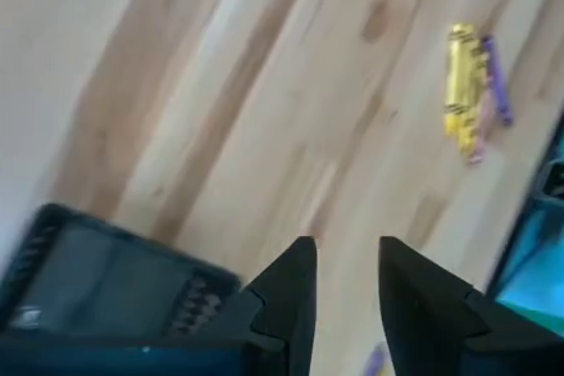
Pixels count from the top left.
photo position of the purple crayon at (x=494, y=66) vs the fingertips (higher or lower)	higher
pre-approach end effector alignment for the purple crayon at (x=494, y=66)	157 millimeters to the right, 29 millimeters up
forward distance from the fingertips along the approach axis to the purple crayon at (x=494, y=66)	302 millimeters
